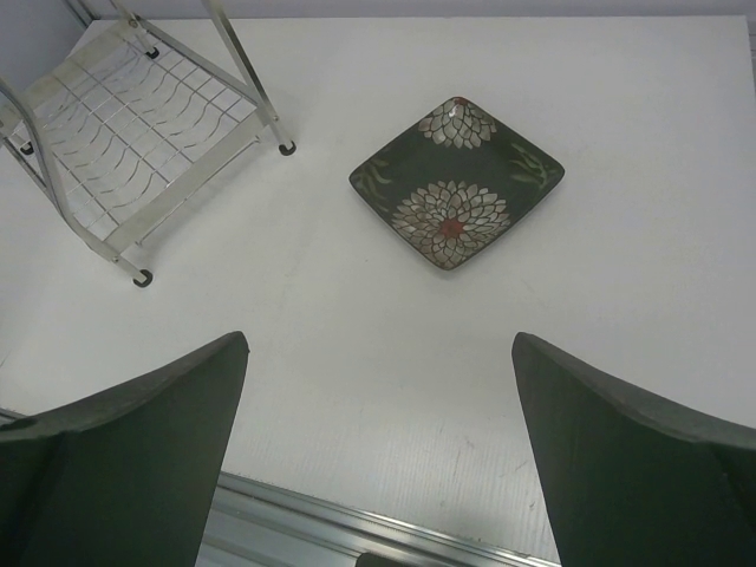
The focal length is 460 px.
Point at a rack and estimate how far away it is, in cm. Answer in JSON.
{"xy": [135, 121], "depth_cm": 68.7}
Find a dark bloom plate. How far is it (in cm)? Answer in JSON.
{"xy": [453, 183], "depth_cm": 56.2}
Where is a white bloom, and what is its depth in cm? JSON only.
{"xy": [450, 221], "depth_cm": 53.9}
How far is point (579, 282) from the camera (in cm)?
48.7
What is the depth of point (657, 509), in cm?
7.2
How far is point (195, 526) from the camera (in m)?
0.112
